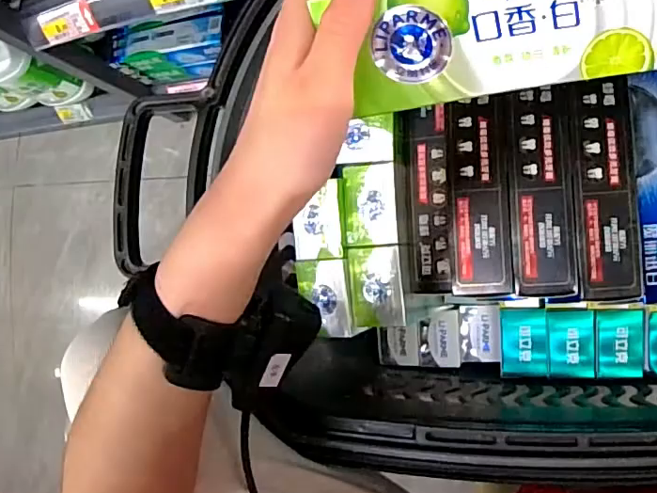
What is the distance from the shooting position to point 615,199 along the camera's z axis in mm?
320

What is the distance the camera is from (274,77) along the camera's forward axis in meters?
0.233

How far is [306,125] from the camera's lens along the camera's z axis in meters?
0.224

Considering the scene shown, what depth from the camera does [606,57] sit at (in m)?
0.203

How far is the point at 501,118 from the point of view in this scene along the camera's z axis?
0.352m

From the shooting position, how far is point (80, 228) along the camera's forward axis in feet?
3.468
